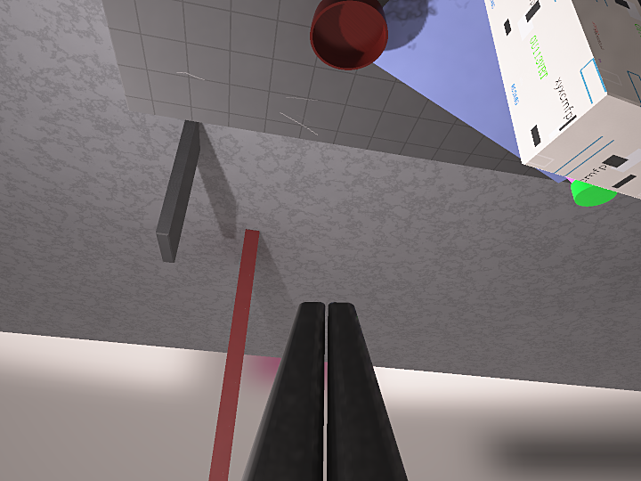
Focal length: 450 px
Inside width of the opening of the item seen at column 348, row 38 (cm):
6.8
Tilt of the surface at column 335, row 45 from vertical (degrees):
90
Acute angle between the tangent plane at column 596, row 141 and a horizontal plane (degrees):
0
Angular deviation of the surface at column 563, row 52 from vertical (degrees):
0
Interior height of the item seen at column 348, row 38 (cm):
1.6
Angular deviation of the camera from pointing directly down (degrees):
60
